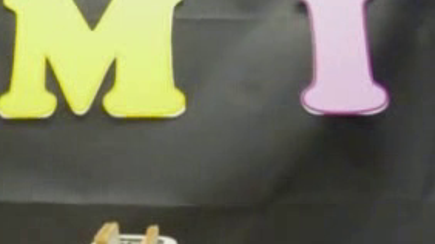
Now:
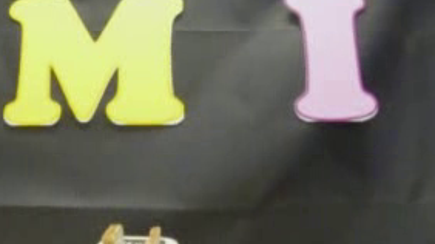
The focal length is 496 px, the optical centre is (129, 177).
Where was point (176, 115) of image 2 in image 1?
[177, 107]
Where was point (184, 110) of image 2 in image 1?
[185, 102]
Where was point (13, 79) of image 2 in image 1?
[7, 70]
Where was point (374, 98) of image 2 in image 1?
[384, 90]
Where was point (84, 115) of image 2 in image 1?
[80, 107]
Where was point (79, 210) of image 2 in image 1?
[76, 207]
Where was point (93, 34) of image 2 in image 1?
[90, 23]
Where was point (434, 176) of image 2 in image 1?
out of view
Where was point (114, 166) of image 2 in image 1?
[113, 160]
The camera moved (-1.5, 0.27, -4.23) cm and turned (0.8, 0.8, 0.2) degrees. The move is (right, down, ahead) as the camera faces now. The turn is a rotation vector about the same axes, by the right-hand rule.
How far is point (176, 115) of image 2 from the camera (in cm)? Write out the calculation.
In image 1: (177, 107)
Lens distortion: too large to triangulate
Depth ≈ 91.9 cm
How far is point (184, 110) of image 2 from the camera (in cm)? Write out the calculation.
In image 1: (185, 102)
Lens distortion: too large to triangulate
Depth ≈ 91.6 cm
